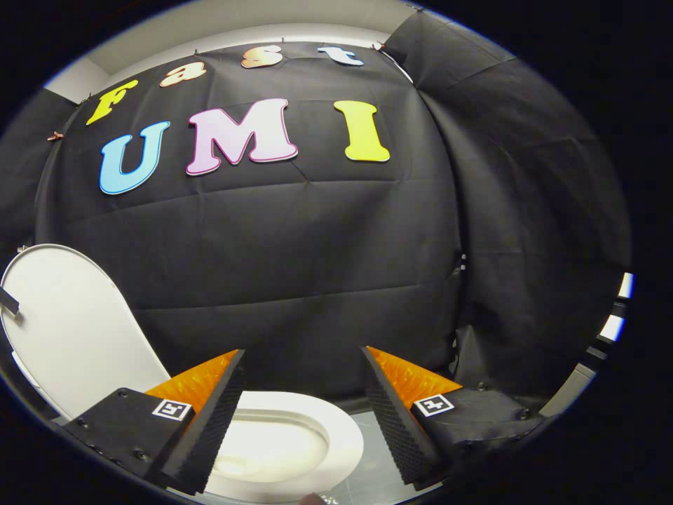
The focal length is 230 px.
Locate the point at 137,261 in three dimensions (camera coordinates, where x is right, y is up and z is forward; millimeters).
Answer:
(-625, -24, 529)

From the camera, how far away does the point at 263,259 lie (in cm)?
63.1

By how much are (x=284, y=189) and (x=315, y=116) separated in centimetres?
34.8

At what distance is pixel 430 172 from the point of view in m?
0.754

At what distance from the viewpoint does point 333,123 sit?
2.240 ft

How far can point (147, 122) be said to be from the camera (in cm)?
51.8

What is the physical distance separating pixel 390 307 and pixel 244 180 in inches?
25.51

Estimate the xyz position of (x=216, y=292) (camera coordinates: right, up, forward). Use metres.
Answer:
(-0.346, -0.135, 0.596)

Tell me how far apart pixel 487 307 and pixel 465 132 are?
0.726 meters

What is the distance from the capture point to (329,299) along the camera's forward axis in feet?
2.211

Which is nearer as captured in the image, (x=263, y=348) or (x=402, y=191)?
(x=263, y=348)

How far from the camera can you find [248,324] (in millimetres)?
617

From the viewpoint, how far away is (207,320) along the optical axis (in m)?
0.587

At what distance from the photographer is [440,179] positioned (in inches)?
30.03

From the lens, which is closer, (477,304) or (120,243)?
(120,243)

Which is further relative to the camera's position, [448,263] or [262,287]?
[448,263]

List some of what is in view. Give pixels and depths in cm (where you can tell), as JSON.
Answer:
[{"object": "open bowl", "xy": [270, 449]}, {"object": "toilet seat", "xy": [339, 439]}, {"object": "booth wall", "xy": [284, 281], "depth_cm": 64.4}, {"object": "toilet lid", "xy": [72, 330]}]

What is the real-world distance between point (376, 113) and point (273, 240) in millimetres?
676
